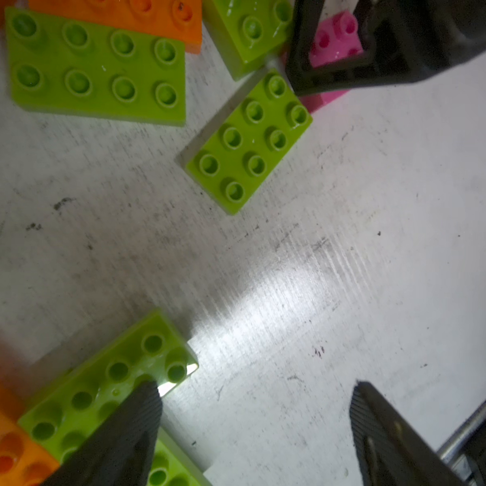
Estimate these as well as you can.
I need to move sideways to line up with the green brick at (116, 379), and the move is 5.7 centimetres left.
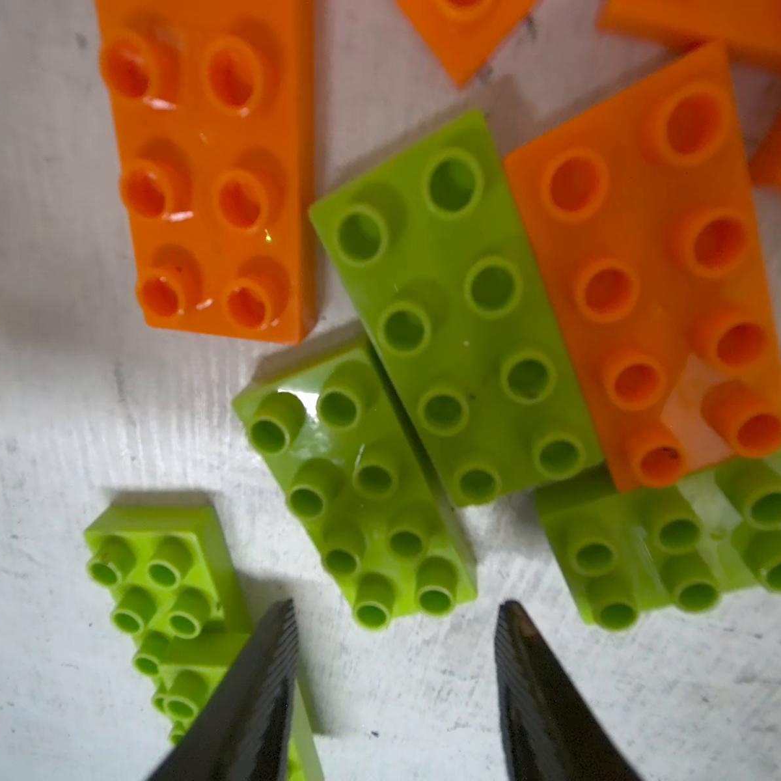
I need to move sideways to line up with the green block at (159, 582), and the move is 5.8 centimetres left.
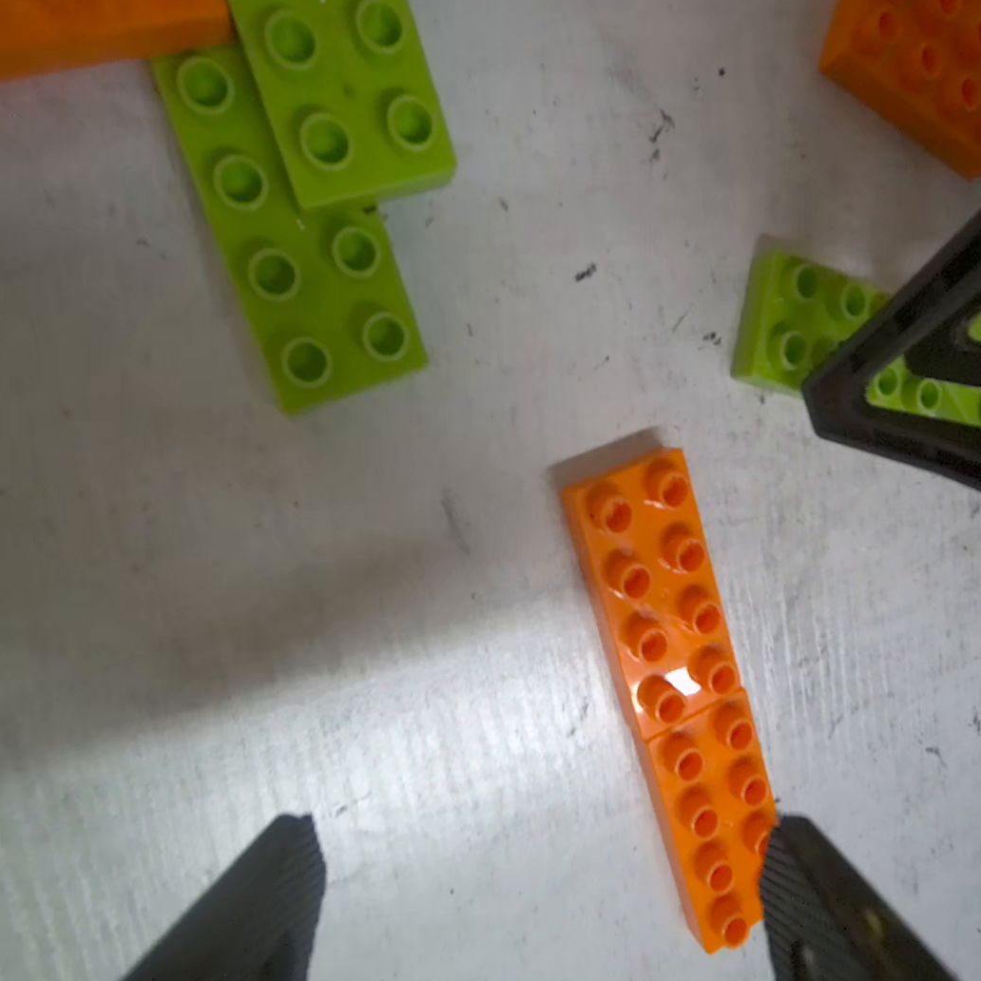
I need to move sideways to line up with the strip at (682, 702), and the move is 3.5 centimetres right.
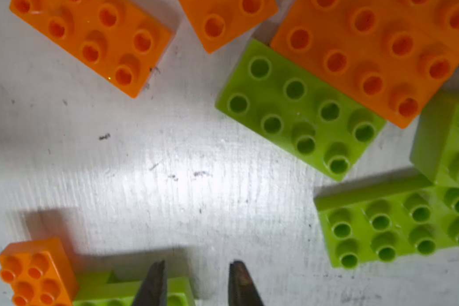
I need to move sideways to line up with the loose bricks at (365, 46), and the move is 6.5 centimetres right.
